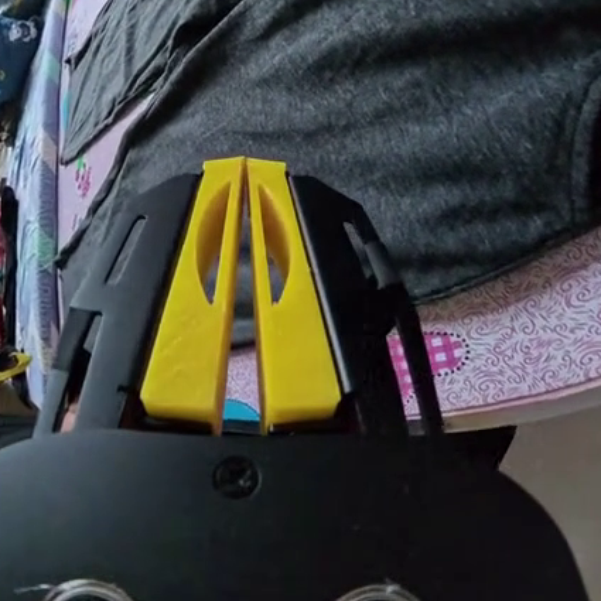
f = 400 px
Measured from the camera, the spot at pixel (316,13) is 24.5 cm away.
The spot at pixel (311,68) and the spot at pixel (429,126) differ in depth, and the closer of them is the spot at pixel (429,126).
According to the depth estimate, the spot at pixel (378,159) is 22.9 cm from the camera.
